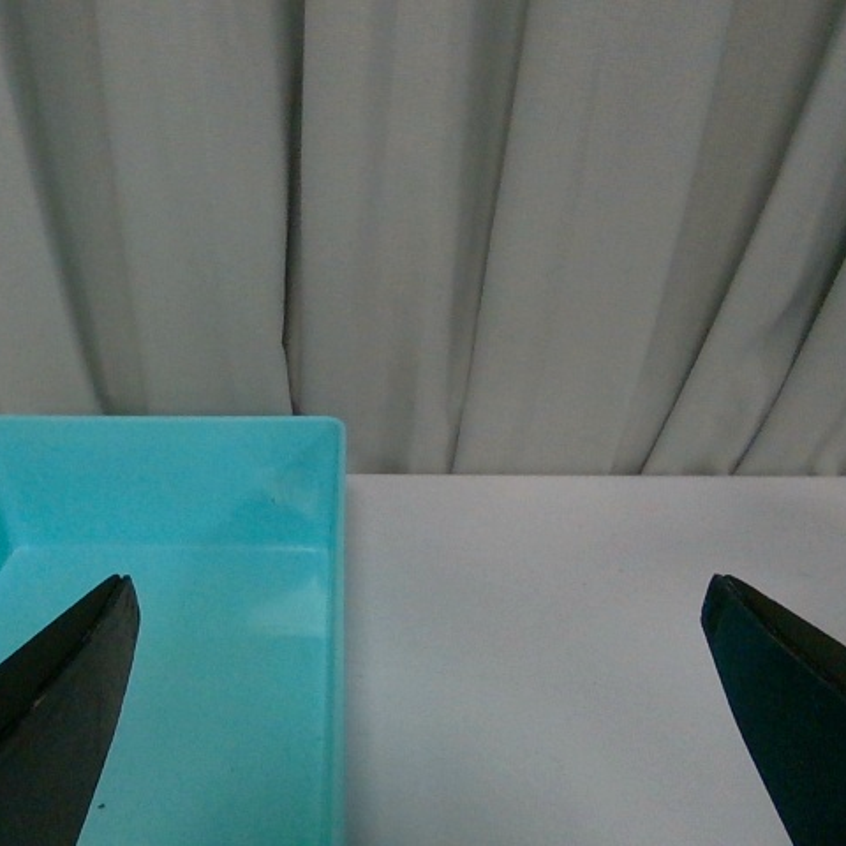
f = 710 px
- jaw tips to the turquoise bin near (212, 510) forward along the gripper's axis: 30.6cm
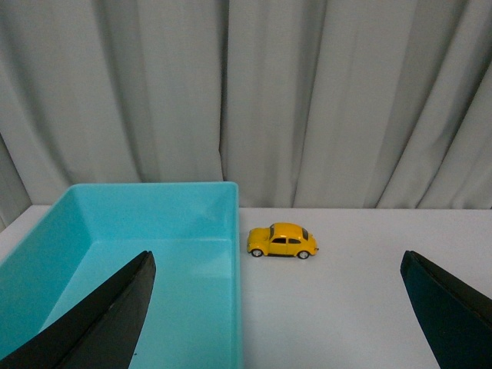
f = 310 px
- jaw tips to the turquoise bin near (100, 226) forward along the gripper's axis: 30.3cm
